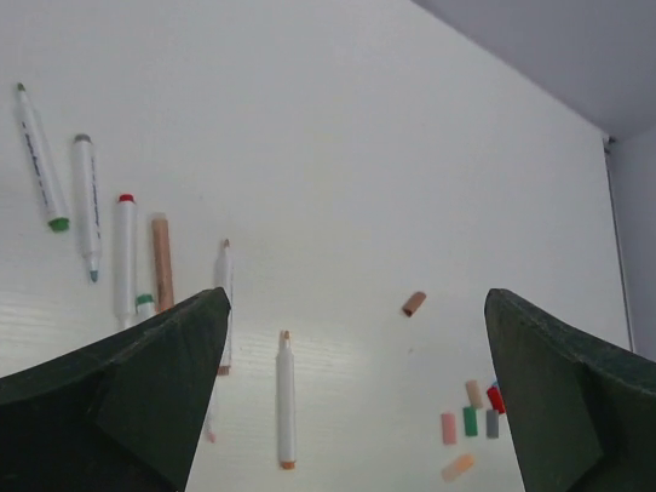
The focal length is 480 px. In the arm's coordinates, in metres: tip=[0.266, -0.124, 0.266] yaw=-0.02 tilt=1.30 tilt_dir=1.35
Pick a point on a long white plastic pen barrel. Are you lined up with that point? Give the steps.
Long white plastic pen barrel: pixel (58, 216)
Going straight down, the gripper lands at: (164, 366)
Error right in the picture: about -0.086 m
Error up in the picture: about 0.098 m
Picture right, in the arm's axes = (cos(yaw), sin(yaw)) = (cos(-0.02), sin(-0.02)) = (1.000, -0.020)
Picture up, in the arm's axes = (-sin(yaw), cos(yaw)) = (0.020, 1.000)
Move = error right * picture right + error up * picture up = -0.086 * (1.000, -0.020) + 0.098 * (0.020, 1.000) = (-0.084, 0.100) m
Target = tip + move = (0.266, -0.124) + (-0.084, 0.100) = (0.182, -0.024) m
Length of the move = sqrt((-0.084)^2 + 0.100^2) = 0.131 m
Lined up (within 0.02 m)? 0.131 >= 0.02, so no
